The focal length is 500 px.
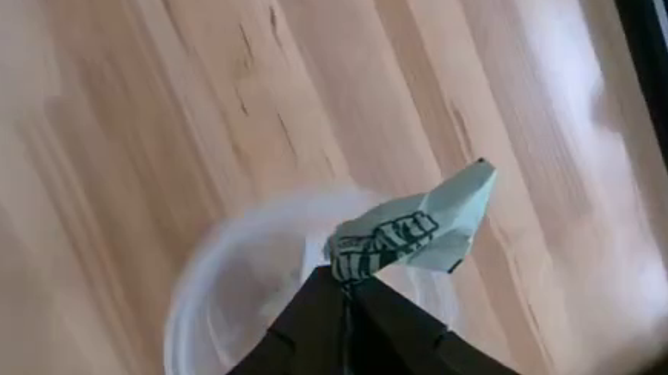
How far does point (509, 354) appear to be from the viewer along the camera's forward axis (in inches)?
10.51

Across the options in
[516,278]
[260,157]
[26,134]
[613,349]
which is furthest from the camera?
[613,349]

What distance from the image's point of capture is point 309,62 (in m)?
0.226

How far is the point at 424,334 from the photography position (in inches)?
2.89

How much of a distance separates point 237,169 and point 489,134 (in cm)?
13.1

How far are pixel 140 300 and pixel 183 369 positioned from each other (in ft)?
0.115

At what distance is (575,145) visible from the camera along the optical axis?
0.921 feet

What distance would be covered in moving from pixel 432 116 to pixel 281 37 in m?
0.082

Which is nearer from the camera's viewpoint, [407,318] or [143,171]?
[407,318]

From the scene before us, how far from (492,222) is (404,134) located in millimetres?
67

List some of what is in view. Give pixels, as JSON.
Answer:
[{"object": "clear round cup", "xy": [249, 300]}]

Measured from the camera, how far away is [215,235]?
0.211m

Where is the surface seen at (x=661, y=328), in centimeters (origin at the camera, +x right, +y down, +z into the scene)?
(19.6, 8.5, 30.6)

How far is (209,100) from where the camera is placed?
20.9cm

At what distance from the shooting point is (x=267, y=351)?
68mm

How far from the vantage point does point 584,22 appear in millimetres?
281

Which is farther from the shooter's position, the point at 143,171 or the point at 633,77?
the point at 633,77

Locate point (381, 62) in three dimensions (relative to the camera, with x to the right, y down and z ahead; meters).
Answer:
(0.022, -0.059, 0.238)
